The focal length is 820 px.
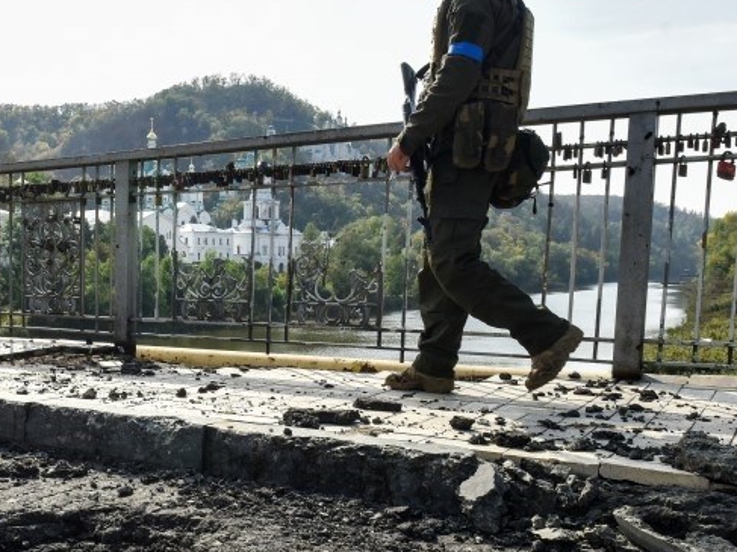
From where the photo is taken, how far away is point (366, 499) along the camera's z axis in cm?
316

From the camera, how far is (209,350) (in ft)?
20.6

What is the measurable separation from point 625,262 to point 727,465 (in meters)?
2.22

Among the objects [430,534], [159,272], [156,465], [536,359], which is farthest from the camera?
[159,272]

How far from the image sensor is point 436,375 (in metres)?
4.68

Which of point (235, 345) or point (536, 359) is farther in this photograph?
point (235, 345)

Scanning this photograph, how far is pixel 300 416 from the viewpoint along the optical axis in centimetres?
363

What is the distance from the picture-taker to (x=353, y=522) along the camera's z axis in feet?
9.62

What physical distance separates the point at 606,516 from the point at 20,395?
9.32ft

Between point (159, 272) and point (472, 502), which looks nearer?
point (472, 502)

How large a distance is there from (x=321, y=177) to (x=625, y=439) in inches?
114

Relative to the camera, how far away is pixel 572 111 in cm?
514

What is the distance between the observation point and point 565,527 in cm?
289

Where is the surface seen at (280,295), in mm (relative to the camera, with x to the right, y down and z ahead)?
(-660, 147, 6095)

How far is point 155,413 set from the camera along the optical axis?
369cm

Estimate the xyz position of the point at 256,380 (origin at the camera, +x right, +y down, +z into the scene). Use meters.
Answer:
(-0.70, 0.65, 5.09)

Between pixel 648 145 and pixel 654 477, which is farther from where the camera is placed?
pixel 648 145

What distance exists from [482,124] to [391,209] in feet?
5.76

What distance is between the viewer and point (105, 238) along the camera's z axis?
241 inches

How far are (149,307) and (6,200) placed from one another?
168 cm

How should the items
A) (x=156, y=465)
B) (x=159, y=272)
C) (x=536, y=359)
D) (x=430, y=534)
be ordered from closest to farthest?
1. (x=430, y=534)
2. (x=156, y=465)
3. (x=536, y=359)
4. (x=159, y=272)

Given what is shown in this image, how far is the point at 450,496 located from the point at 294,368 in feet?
9.15

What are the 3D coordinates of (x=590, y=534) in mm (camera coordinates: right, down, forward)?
(669, 820, 2811)
